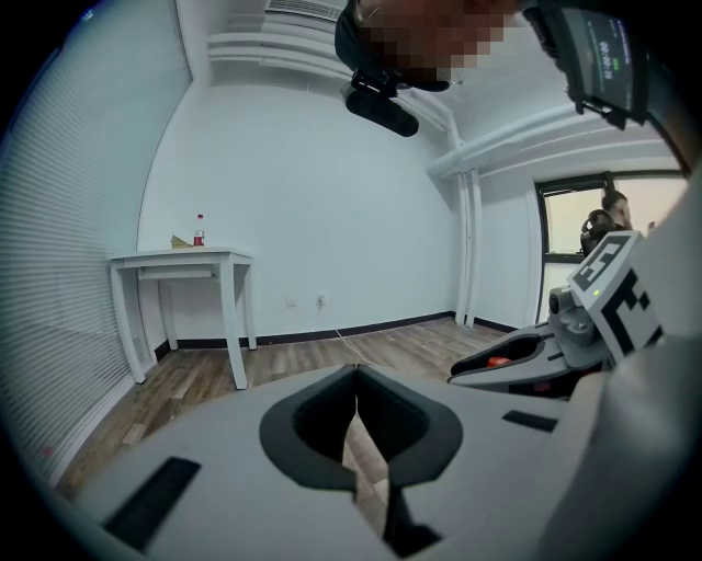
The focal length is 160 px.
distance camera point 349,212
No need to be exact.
Estimated at 149 cm.

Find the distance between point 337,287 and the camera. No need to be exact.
It's about 151 cm away.

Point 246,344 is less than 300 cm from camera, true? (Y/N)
Y

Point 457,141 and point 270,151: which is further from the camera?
Looks like point 457,141.

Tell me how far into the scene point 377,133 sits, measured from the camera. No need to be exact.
That's 154 cm.

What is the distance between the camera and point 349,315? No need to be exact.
Maybe 159 cm.

